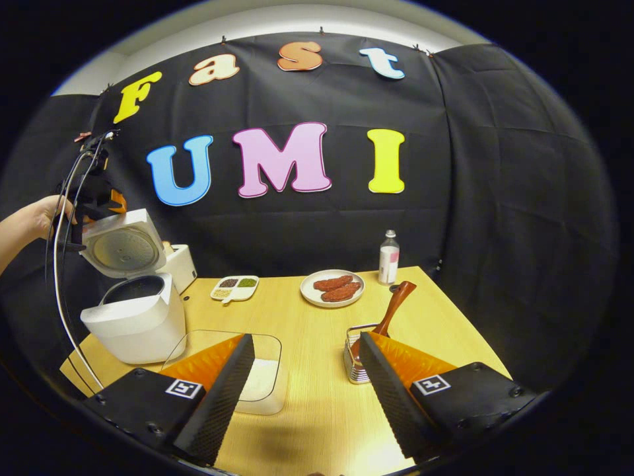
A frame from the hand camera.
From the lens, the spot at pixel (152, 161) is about 0.63 m away.
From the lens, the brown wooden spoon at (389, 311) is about 0.33 m away.
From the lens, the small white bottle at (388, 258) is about 0.62 m away.
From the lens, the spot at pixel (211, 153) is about 0.68 m away.
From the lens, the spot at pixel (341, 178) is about 0.78 m away.
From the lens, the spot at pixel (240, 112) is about 0.64 m away.
